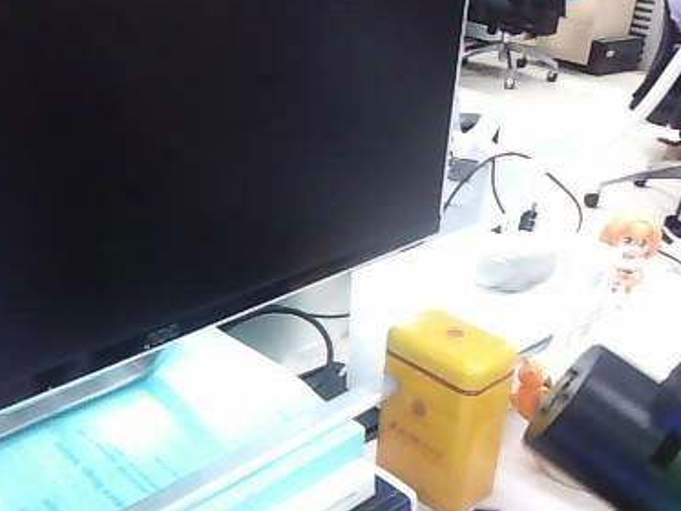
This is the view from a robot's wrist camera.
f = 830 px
The spot at (523, 205) — depth?
A) 85.0 cm
B) 55.0 cm
C) 131.3 cm
A) 85.0 cm

The spot at (70, 477) vs the spot at (446, 303): is the first one nearer the camera?
A) No
B) Yes
B) Yes

Which sits further from the lens, the spot at (274, 391) or the spot at (300, 103)?
A) the spot at (274, 391)
B) the spot at (300, 103)
A) the spot at (274, 391)

